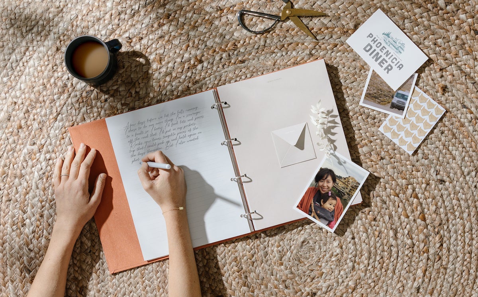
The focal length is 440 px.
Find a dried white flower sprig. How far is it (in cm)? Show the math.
Location: (320, 125)
Edge pixels: (317, 103), (324, 149)
Apparent span = √((324 - 317)² + (149 - 103)²) = 47 px
Actual span ≈ 8.7 cm
Depth = focal length × actual span / apparent span = 440 × 8.7 / 47 = 81.4 cm
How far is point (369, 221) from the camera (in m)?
0.826
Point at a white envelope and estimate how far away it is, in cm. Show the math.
Location: (293, 144)
Edge pixels: (275, 130), (311, 159)
Apparent span = √((311 - 275)² + (159 - 130)²) = 46 px
Actual span ≈ 8.7 cm
Depth = focal length × actual span / apparent span = 440 × 8.7 / 46 = 83.2 cm
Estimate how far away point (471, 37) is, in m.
0.827
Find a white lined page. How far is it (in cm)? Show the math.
Location: (195, 162)
Edge pixels: (155, 105), (208, 243)
Apparent span = √((208 - 155)² + (243 - 105)²) = 148 px
Actual span ≈ 27.8 cm
Depth = focal length × actual span / apparent span = 440 × 27.8 / 148 = 82.6 cm
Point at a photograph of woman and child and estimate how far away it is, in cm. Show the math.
Location: (330, 191)
Edge pixels: (311, 219), (353, 162)
Apparent span = √((353 - 311)² + (219 - 162)²) = 71 px
Actual span ≈ 13.1 cm
Depth = focal length × actual span / apparent span = 440 × 13.1 / 71 = 81.2 cm
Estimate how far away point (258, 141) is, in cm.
82.1
